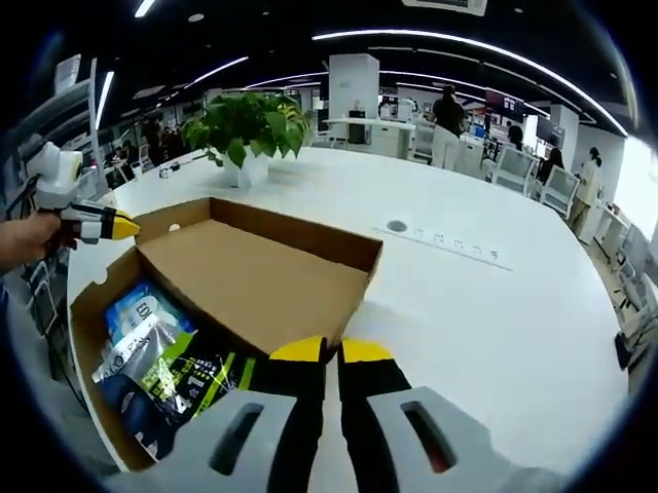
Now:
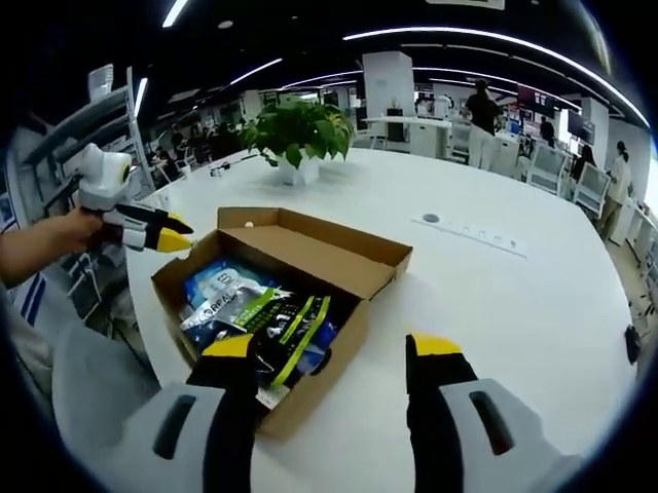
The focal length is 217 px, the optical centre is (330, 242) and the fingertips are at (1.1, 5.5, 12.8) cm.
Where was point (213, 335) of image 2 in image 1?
[121, 395]
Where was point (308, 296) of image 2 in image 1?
[228, 352]
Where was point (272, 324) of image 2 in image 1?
[182, 391]
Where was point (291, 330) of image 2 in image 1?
[207, 401]
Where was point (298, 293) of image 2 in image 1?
[216, 344]
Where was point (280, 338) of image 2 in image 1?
[191, 415]
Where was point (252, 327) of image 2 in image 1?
[159, 392]
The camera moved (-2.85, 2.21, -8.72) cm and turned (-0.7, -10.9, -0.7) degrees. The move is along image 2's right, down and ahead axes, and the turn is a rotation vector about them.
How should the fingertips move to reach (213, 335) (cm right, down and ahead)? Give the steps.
Match in image 1: (121, 395)
Lens distortion: too large to triangulate
Depth ≈ 19.6 cm
Right of the camera ≈ -12.7 cm
Down from the camera ≈ 10.1 cm
Offset = (right, down, depth) - fingertips = (-12.7, 10.1, 19.6) - (1.1, 5.5, 12.8) = (-13.8, 4.6, 6.8) cm
Between the fingers? no
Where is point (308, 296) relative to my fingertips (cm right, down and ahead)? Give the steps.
Match in image 1: (228, 352)
Lens distortion: too large to triangulate
Depth ≈ 24.8 cm
Right of the camera = (x - centre x) · depth / focal length = (308 - 330) · 24.8 / 217 = -2.5 cm
Down from the camera = (y - centre y) · depth / focal length = (296 - 242) · 24.8 / 217 = 6.2 cm
Offset = (right, down, depth) - fingertips = (-2.5, 6.2, 24.8) - (1.1, 5.5, 12.8) = (-3.6, 0.7, 12.0) cm
Between the fingers? no
